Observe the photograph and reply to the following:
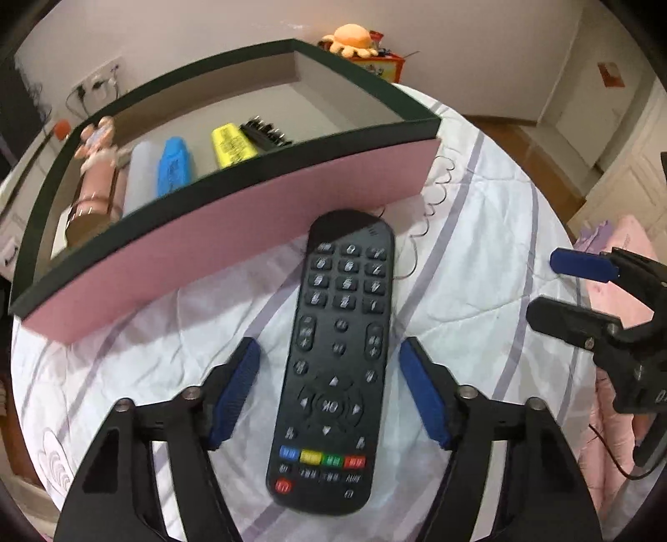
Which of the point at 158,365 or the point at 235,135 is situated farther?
the point at 235,135

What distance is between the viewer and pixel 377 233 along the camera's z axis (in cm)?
13.0

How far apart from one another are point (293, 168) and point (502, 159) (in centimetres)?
21.9

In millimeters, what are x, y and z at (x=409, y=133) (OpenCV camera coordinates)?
(42, -72, 112)

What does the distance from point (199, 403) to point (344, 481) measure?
0.210ft

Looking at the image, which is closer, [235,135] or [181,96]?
[235,135]

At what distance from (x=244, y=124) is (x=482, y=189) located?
0.643ft

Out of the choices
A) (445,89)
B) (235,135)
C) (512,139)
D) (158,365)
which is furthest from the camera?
(512,139)

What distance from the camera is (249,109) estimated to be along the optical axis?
0.207 metres

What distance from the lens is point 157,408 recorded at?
0.216ft

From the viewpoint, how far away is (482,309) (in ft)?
0.405

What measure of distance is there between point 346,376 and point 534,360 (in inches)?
4.47

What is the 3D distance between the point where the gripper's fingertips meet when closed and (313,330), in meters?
0.026

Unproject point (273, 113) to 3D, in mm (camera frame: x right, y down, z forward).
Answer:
(-51, -151, 202)

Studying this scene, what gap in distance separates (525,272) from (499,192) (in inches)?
2.88

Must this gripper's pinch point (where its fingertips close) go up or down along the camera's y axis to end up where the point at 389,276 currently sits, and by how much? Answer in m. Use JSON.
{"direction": "up", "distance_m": 0.034}

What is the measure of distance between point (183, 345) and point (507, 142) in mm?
2364

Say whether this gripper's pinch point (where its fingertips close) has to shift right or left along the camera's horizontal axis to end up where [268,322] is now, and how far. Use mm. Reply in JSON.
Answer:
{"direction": "left", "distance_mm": 28}

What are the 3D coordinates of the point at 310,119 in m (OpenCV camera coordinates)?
(-0.015, -0.136, 0.196)

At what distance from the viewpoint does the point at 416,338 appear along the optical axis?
0.356 feet

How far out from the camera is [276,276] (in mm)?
132

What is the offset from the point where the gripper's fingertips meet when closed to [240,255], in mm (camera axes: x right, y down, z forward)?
(-46, -45, 1)

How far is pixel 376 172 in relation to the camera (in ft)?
0.412

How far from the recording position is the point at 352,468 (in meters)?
0.081

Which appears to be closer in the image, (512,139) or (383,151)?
(383,151)

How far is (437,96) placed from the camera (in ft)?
4.065

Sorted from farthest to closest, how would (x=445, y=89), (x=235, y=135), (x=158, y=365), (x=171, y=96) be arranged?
(x=445, y=89) → (x=171, y=96) → (x=235, y=135) → (x=158, y=365)
